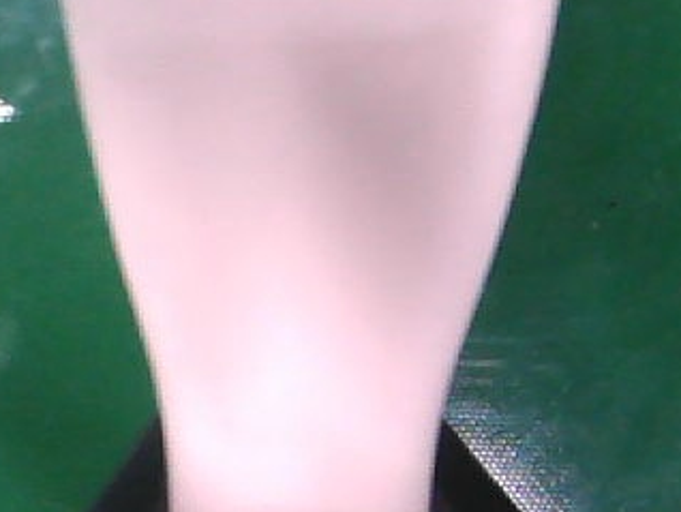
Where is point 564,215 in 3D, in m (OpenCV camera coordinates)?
(0.035, -0.006, 0.167)

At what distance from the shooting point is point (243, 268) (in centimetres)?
8.6

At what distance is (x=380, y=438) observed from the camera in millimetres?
90

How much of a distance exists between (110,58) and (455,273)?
34mm

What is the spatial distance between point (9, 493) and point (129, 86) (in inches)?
4.54

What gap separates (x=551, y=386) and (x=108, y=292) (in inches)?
2.92

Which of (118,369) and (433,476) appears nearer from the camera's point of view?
(433,476)

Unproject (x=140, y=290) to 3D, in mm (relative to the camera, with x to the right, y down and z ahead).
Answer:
(-17, 3, 89)

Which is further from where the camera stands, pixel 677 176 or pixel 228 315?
pixel 677 176

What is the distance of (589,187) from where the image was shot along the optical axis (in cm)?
16.5

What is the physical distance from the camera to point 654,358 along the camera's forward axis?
6.97 inches

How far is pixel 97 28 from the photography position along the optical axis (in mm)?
83

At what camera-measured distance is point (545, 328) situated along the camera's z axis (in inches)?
6.86

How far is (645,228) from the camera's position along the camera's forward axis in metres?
0.169

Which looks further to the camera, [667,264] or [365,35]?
[667,264]

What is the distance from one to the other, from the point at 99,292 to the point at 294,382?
8.7 centimetres

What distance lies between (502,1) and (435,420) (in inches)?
1.46

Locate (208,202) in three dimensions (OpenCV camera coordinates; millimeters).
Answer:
(-11, -4, 85)

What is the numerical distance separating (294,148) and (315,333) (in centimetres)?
1.5

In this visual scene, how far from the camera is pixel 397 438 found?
0.091 meters

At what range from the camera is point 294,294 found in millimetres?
86
